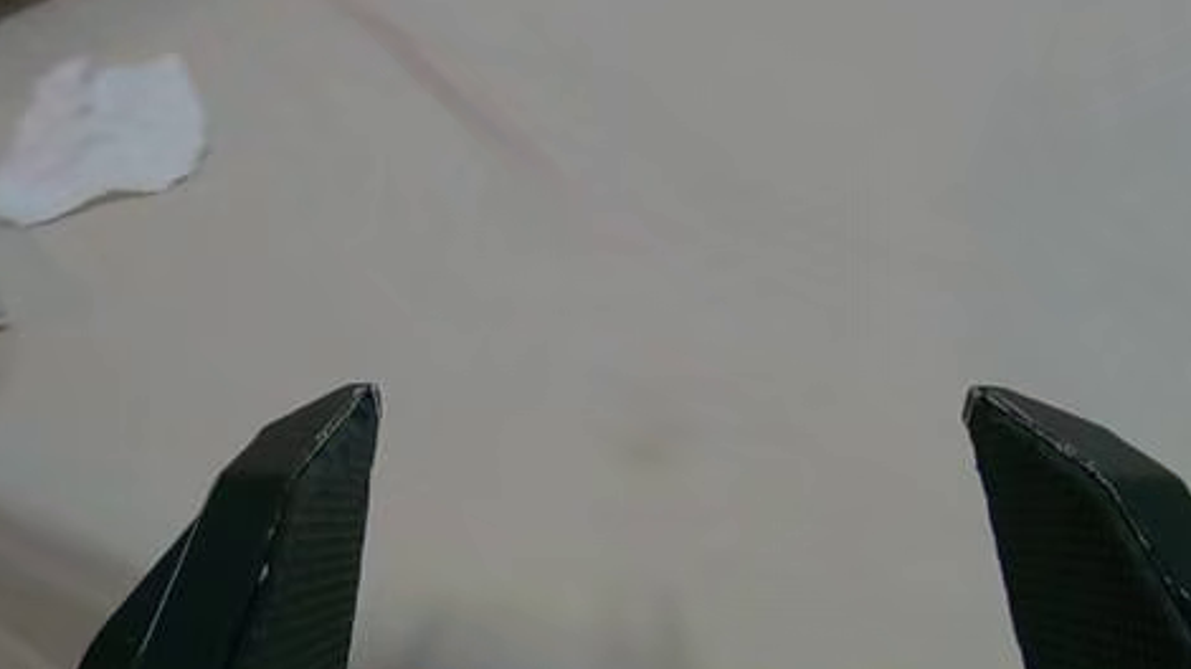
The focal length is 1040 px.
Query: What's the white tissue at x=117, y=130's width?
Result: 0.088 meters
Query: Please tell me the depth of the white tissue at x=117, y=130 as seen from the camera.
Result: 0.490 meters
